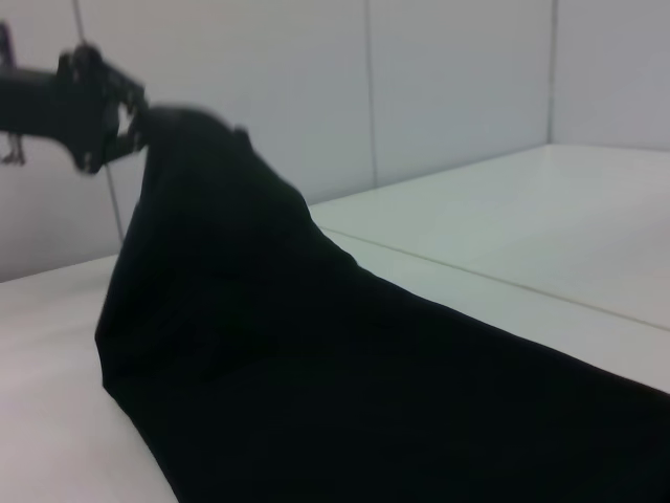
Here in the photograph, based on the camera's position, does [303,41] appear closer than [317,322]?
No

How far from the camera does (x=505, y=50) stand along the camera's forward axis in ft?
3.469

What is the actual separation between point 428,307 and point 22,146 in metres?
0.476

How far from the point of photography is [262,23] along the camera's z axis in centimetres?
80.8

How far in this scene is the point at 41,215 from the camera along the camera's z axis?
718 mm

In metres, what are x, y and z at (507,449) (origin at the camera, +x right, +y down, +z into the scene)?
(0.085, 0.101, 0.328)

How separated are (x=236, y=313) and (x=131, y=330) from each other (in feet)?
0.263

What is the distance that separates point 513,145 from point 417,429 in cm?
86.9

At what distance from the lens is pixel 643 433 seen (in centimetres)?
33.1

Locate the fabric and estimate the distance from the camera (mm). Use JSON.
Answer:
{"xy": [314, 355], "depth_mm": 448}

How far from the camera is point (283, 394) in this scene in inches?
15.76

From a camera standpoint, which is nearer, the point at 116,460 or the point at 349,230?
the point at 116,460

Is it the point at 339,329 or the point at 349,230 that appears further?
the point at 349,230

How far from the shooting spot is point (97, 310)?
576 millimetres

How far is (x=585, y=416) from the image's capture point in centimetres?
35.1

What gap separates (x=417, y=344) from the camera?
0.451 m

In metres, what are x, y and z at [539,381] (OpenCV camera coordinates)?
(0.121, 0.079, 0.390)

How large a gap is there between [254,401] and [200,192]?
17.3 centimetres
